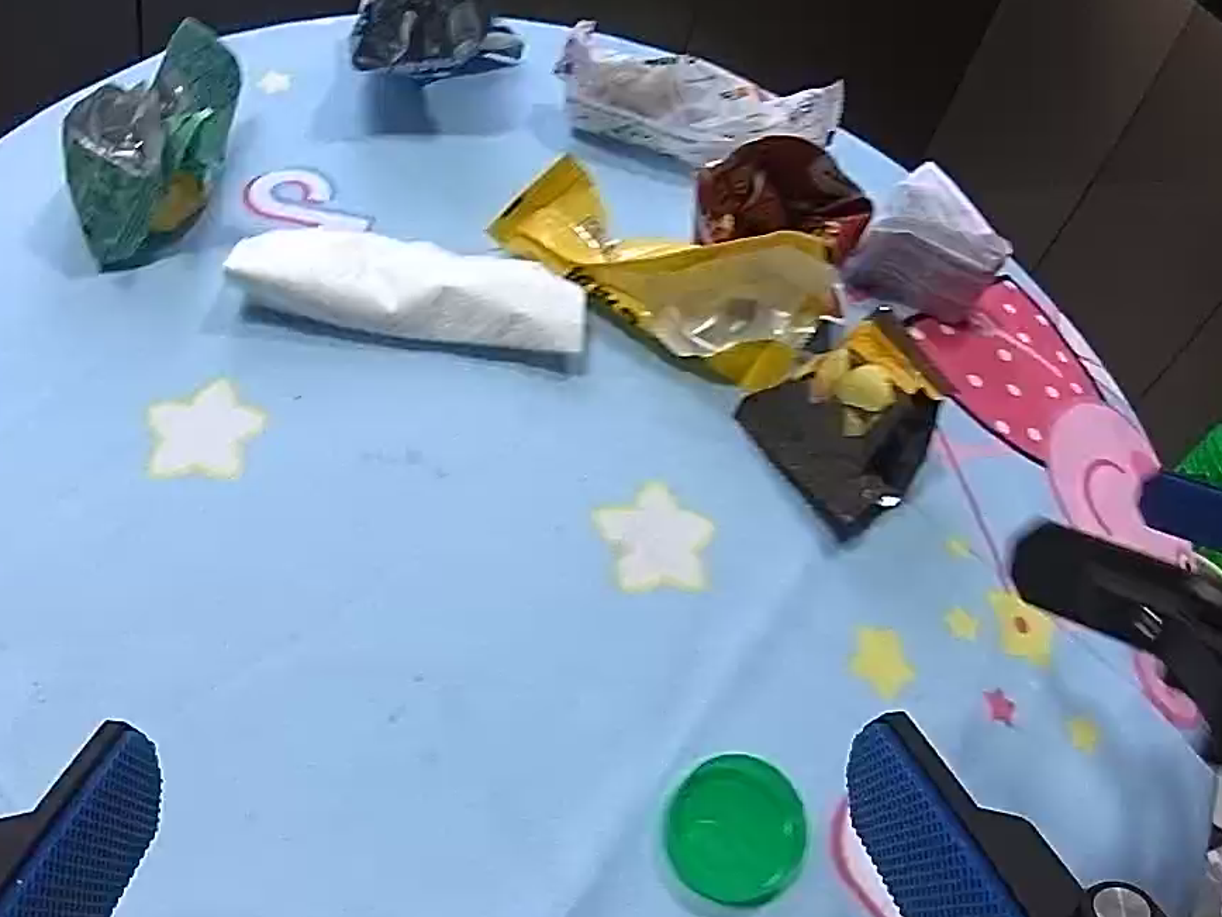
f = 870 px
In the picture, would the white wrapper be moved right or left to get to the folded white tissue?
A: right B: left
B
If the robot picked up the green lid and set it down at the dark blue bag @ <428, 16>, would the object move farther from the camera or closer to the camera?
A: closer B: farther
B
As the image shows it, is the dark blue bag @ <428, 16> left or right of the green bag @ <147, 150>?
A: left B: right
B
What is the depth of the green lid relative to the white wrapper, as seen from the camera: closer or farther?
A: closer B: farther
A
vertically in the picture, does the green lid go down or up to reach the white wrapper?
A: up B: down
A
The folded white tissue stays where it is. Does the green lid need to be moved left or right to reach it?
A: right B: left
B
